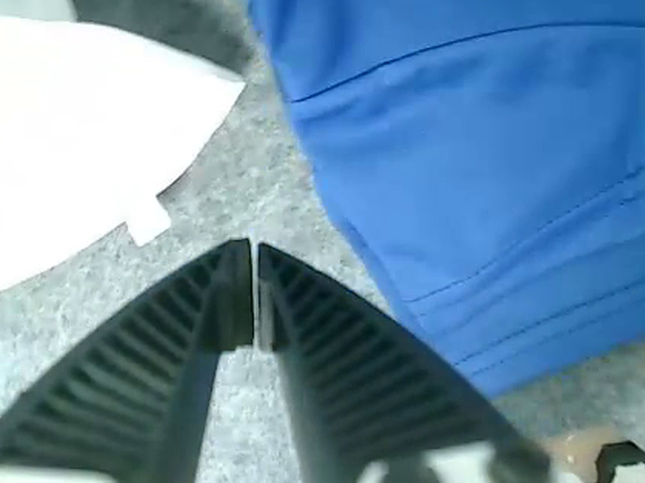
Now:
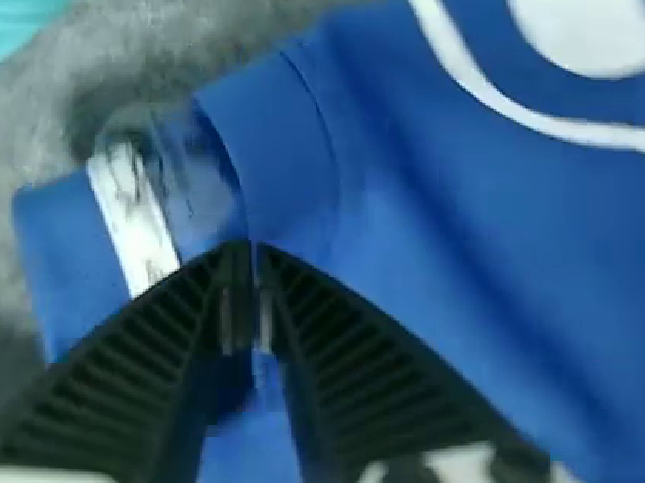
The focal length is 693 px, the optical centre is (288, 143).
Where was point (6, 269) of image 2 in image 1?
out of view
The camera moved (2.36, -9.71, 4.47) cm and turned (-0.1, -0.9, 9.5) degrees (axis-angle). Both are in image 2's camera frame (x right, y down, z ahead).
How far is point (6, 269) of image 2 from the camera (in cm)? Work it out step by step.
Same point in image 1: out of view, so can't triangulate
Estimated depth ≈ 17.3 cm
